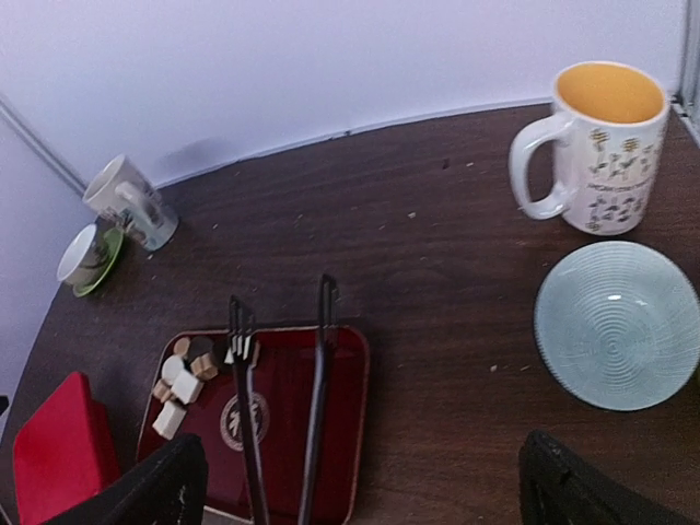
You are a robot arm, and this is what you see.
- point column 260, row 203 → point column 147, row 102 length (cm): 30.6
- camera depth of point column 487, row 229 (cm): 31.7
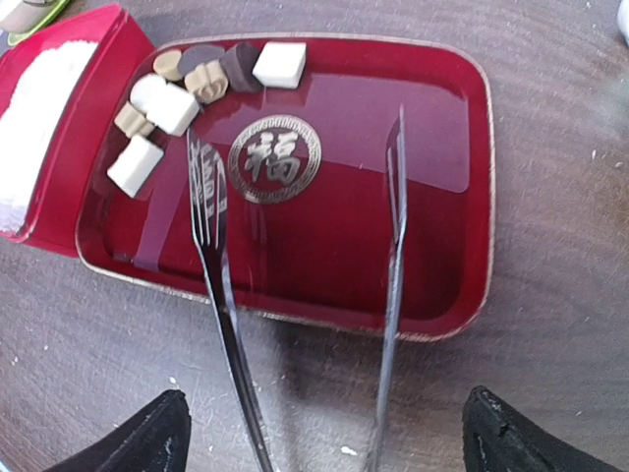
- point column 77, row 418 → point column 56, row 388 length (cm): 2.8
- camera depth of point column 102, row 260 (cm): 17.7
